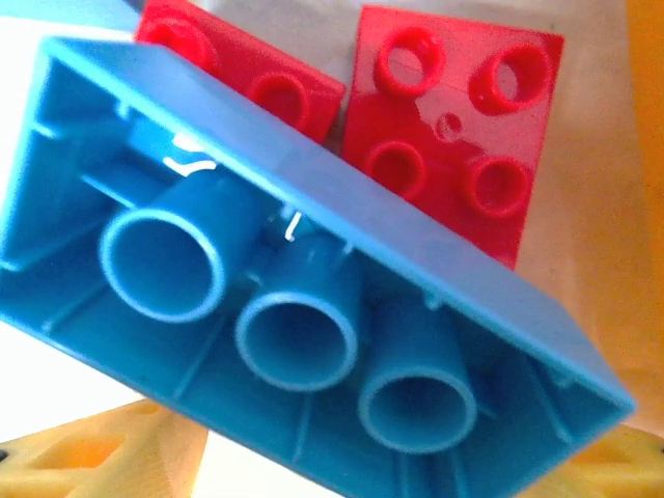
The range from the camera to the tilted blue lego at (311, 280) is 0.047 metres.
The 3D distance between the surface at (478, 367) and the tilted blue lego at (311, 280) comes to 0.032 metres.
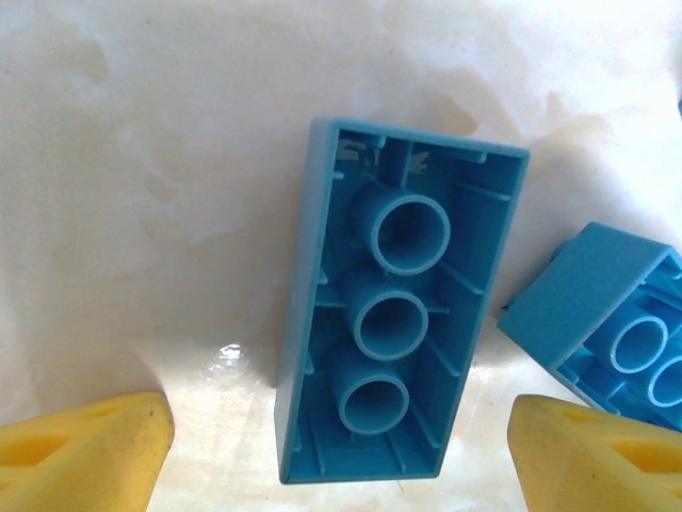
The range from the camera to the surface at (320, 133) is 0.067 metres.
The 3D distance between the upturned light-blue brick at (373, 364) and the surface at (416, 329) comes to 0.011 metres.
